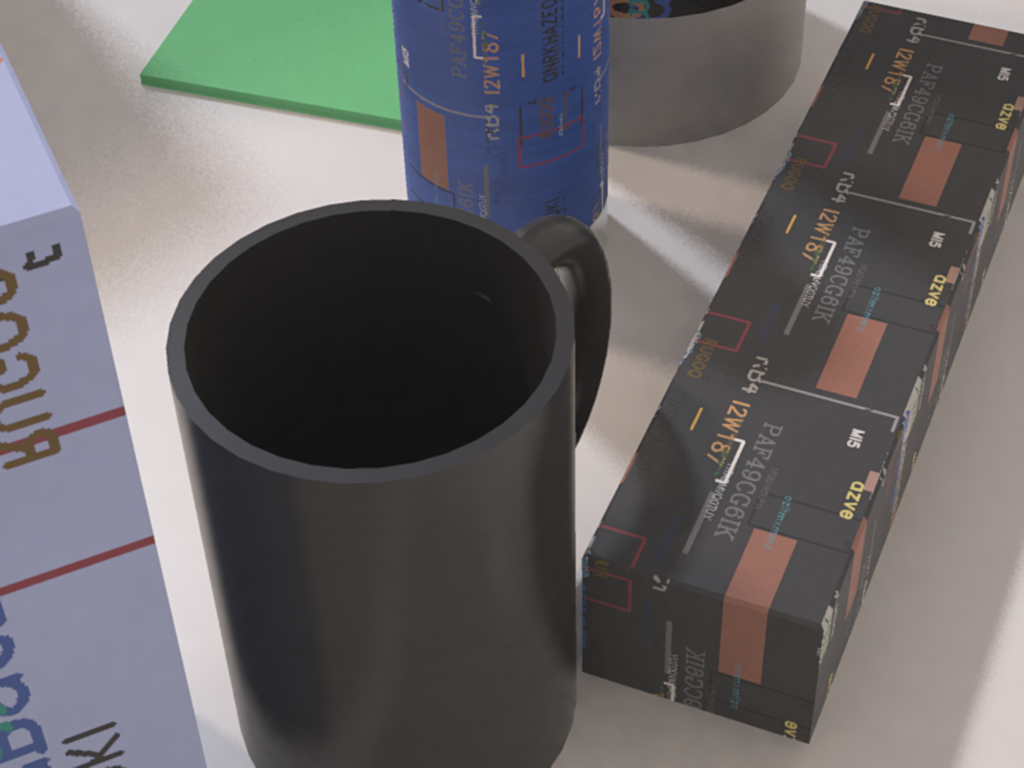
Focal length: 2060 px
**Question:** How much distance separates the camera from the mug located at (406, 556), in mm?
**Answer:** 331mm

**Question:** 700mm — is the box located at (811, 381) closer than that to the camera? Yes or no?
**Answer:** yes

**Question:** which is nearer, pixel (978, 180) or pixel (40, 347)
**Answer:** pixel (40, 347)

**Question:** How do pixel (194, 690) and pixel (1023, 26) compare, which is closer to the camera?
**Answer:** pixel (194, 690)

**Question:** Could you check which is nearer to the camera, pixel (301, 638) or pixel (507, 111)?
**Answer:** pixel (301, 638)

**Question:** In this picture, how far from the camera is pixel (90, 505), in mm?
**Answer:** 292mm

**Question:** How far off is the box located at (811, 381) from the mug located at (406, 556), in mm?
**Answer:** 121mm

